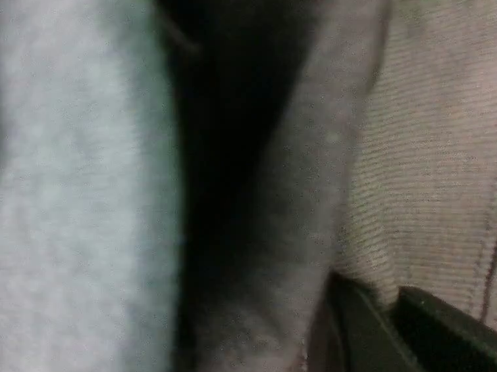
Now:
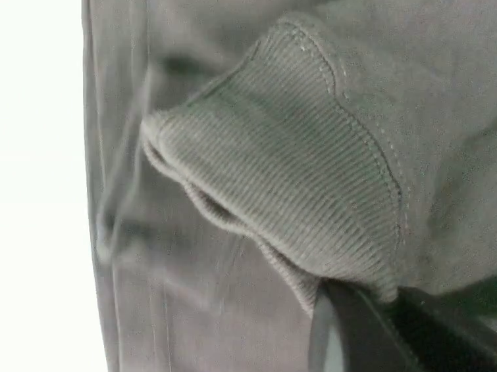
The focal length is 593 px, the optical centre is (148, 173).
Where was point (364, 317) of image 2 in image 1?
on the gripper
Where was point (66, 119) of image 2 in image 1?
out of view
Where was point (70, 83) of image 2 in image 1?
out of view
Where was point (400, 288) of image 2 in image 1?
on the gripper
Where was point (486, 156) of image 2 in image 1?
out of view
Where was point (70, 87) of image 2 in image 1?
out of view
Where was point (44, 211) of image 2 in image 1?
out of view
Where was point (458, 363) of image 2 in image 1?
on the gripper
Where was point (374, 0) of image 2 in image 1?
out of view
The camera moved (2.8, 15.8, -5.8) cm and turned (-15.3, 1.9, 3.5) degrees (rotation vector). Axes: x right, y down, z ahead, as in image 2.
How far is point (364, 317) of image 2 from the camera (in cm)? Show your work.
Match in image 1: it moves with the camera, so can't triangulate
Depth by eye ≈ 10.1 cm
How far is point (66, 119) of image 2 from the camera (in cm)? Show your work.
Match in image 1: out of view, so can't triangulate
Depth by eye ≈ 21.8 cm
